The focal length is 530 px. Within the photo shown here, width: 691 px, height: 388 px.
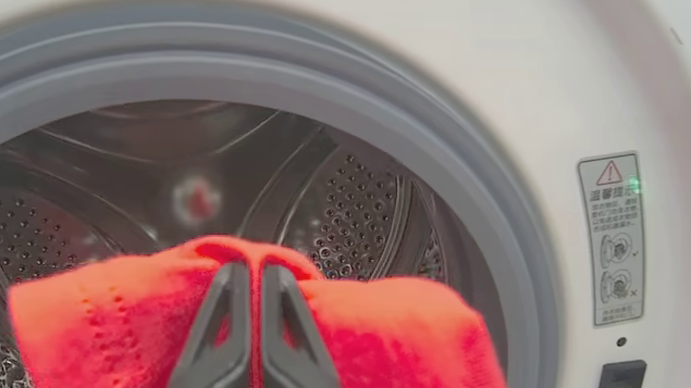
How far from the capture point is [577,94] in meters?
0.206

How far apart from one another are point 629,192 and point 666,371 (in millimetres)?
91

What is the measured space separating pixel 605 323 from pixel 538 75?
11.7cm

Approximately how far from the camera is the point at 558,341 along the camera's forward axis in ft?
0.793

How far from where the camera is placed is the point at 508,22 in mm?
190

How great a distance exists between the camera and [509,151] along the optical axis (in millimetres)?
210

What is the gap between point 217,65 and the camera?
17.1 cm

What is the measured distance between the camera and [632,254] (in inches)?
9.31

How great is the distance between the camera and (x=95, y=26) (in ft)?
0.528

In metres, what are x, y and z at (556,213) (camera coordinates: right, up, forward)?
(0.083, -0.009, 0.225)

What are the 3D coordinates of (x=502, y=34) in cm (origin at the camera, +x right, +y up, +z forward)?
(5.2, 5.3, 19.2)

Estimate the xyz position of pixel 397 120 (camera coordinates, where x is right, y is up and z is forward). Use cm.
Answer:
(1.8, 2.6, 20.0)

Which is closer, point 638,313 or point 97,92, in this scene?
point 97,92

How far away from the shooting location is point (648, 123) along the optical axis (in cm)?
21.6

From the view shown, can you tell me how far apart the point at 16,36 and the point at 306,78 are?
9.4cm

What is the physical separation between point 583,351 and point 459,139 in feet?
0.386

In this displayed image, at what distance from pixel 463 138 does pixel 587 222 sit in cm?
6.8

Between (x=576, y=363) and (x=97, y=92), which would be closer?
(x=97, y=92)

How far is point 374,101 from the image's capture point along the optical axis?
195mm

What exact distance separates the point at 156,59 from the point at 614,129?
6.61 inches
